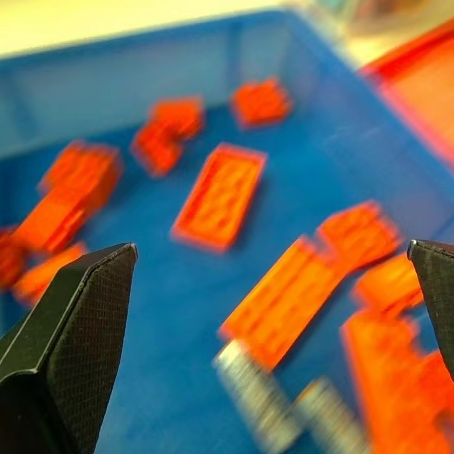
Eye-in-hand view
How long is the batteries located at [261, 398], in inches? 1.9 inches.
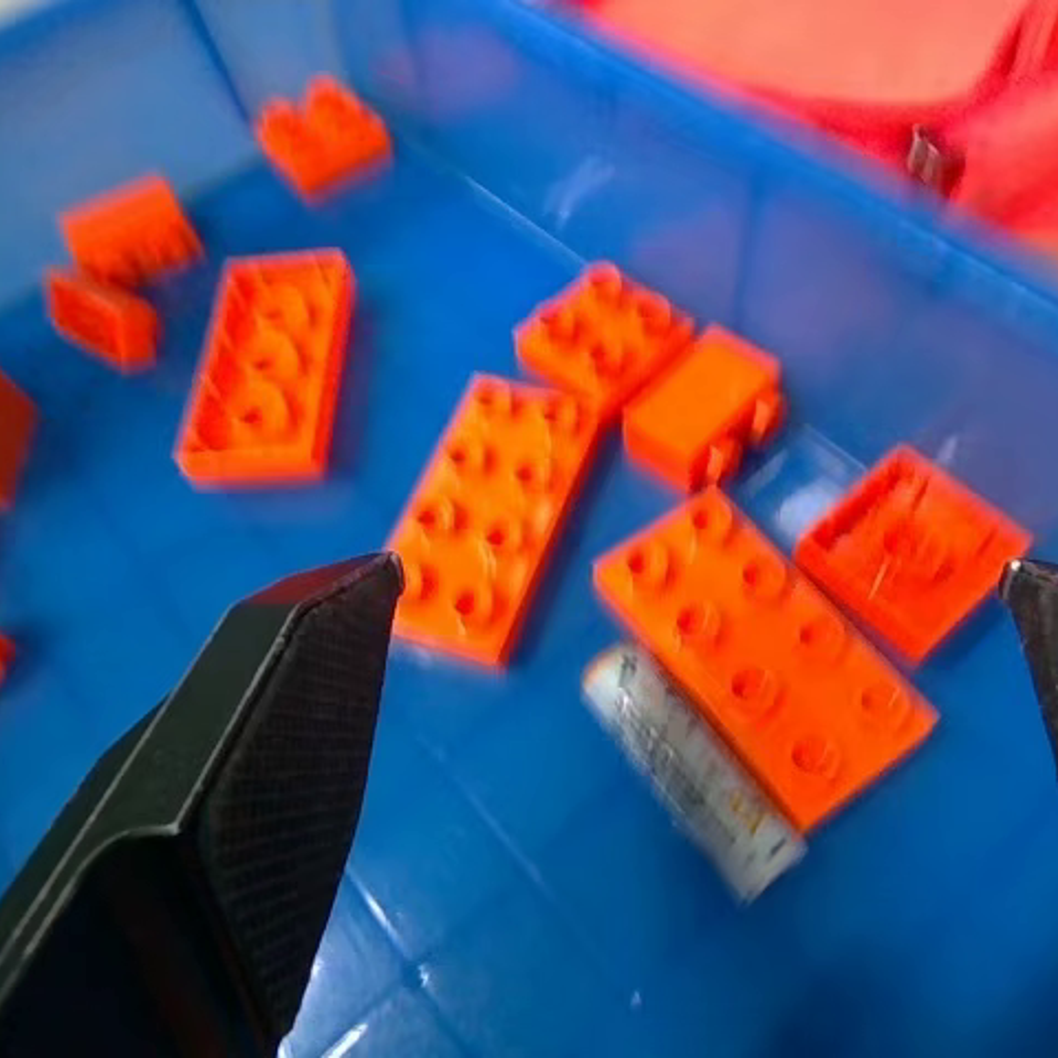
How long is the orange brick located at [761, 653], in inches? 2.4 inches.
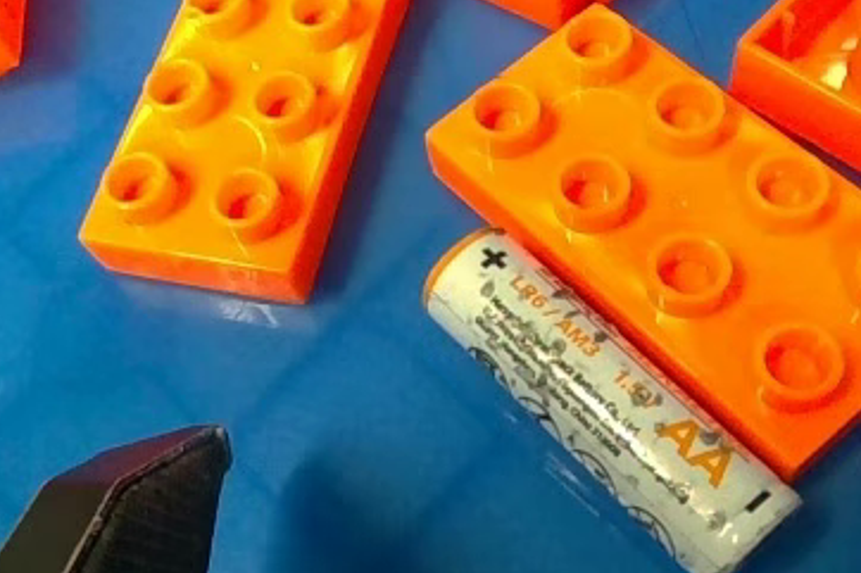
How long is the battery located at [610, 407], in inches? 1.9 inches.
